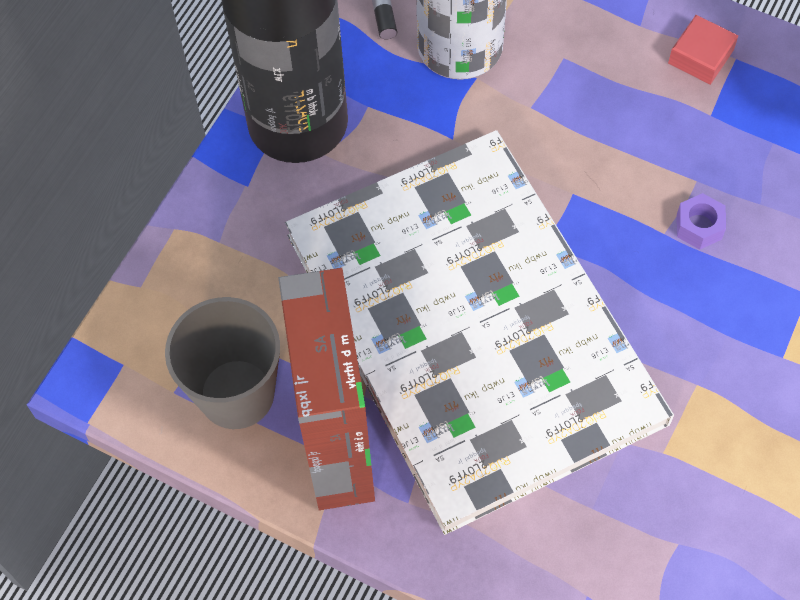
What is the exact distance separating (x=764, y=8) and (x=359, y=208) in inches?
57.20

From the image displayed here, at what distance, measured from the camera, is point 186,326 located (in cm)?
93.7

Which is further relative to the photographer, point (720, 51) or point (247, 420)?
point (720, 51)

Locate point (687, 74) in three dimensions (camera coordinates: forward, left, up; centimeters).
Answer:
(109.7, -21.9, 17.1)

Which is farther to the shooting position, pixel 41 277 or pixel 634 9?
pixel 41 277

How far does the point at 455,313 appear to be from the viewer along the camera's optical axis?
99.1 centimetres

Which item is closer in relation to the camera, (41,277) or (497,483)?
(497,483)

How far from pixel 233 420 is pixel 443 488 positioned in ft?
0.478

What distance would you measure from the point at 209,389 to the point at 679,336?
327 millimetres

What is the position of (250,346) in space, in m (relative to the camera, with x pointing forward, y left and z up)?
(0.975, 0.101, -0.031)

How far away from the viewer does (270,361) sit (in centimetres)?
96.0

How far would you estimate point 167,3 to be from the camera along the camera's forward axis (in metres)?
1.565

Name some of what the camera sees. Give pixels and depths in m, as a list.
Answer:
- cup (225,360): 0.992 m
- box (328,387): 0.806 m

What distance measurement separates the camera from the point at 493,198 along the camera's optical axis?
1.030 metres

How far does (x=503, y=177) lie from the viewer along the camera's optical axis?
3.403 ft

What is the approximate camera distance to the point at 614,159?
1.066 m

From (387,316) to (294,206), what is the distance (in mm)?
122

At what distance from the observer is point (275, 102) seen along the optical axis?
998 millimetres
